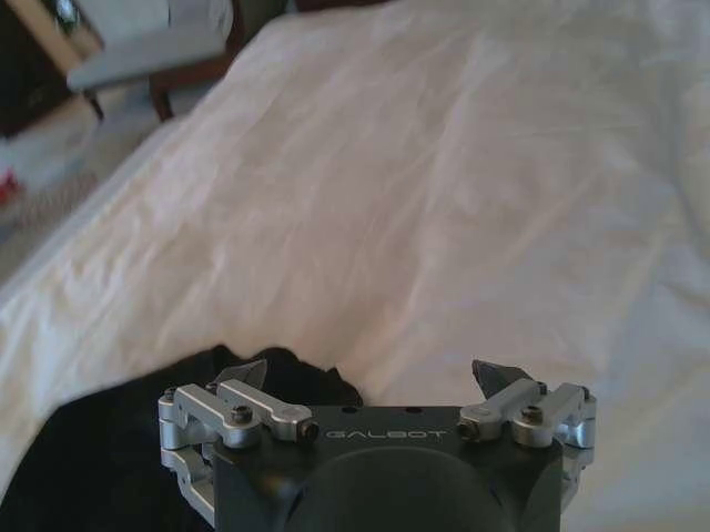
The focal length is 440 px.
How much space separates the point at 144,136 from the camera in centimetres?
293.4

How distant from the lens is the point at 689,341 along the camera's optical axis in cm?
33.1

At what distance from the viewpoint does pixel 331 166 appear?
659 millimetres

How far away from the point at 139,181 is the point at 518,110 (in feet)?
2.35

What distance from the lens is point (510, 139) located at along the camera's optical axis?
0.56m

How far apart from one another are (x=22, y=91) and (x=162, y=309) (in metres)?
4.78

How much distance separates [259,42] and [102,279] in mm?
951

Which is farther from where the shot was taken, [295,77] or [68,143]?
[68,143]

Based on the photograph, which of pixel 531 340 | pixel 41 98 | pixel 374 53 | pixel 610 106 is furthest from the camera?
pixel 41 98

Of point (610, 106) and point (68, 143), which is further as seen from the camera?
point (68, 143)

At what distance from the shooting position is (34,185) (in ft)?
10.04

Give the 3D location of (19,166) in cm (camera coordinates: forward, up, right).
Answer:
(345.6, 81.2, -269.0)

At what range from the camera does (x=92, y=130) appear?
11.474 ft

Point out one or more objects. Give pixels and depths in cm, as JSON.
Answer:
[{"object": "black shirt", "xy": [101, 467], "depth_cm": 38.6}, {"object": "duvet", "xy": [444, 188], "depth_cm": 53.6}]

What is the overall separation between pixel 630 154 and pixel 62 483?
2.122 feet

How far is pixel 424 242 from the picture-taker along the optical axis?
488mm

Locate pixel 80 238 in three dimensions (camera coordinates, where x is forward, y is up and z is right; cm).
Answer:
(75.7, 5.0, -48.0)

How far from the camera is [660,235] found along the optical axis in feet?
1.31
